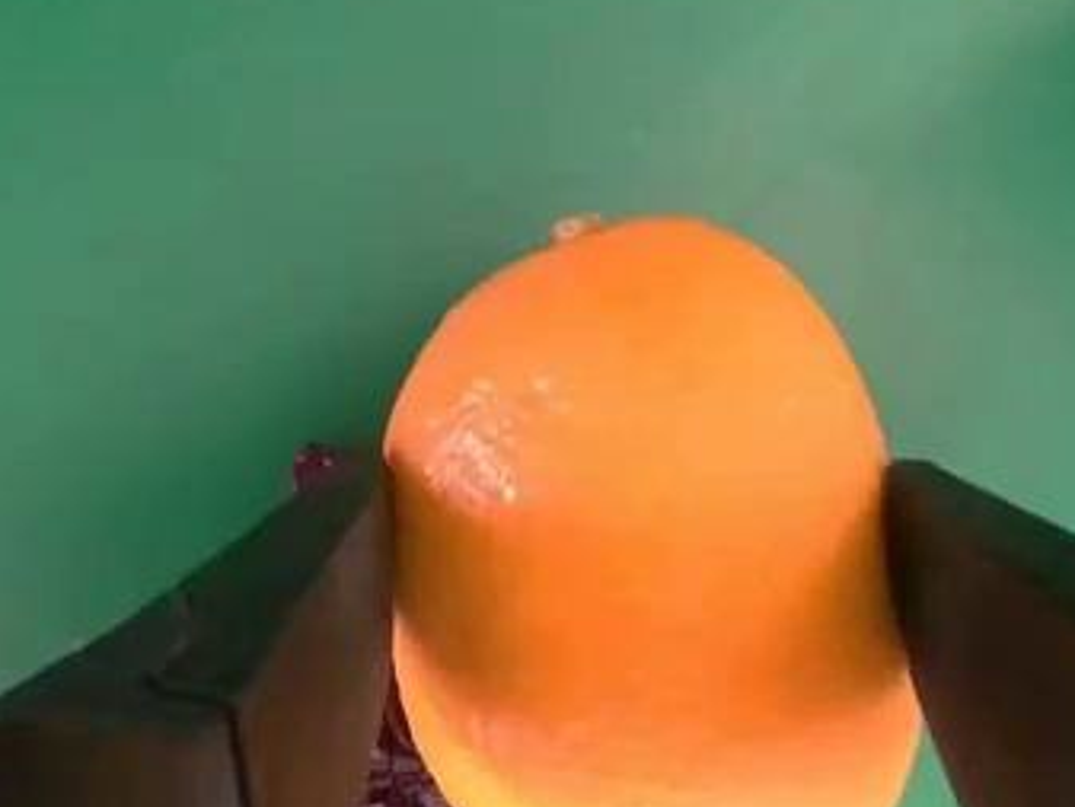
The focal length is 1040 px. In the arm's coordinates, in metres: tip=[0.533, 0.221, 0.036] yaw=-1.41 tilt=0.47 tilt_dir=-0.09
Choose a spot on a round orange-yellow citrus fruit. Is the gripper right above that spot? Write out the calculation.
Round orange-yellow citrus fruit: pixel (652, 553)
Where the gripper would land: (656, 504)
Gap right in the picture ≈ -0.005 m
Gap up in the picture ≈ -0.003 m
Picture right, in the arm's axes = (cos(yaw), sin(yaw)) = (cos(-1.41), sin(-1.41)) = (0.160, -0.987)
Picture up, in the arm's axes = (-sin(yaw), cos(yaw)) = (0.987, 0.160)
Move = gap right × picture right + gap up × picture up = -0.005 × (0.160, -0.987) + (-0.003) × (0.987, 0.160) = (-0.004, 0.004) m
New position = tip + move = (0.533, 0.221) + (-0.004, 0.004) = (0.529, 0.225) m
Length of the move = √((-0.004)² + 0.004²) = 0.006 m
Lined up (within 0.02 m)? 0.006 < 0.02, so yes
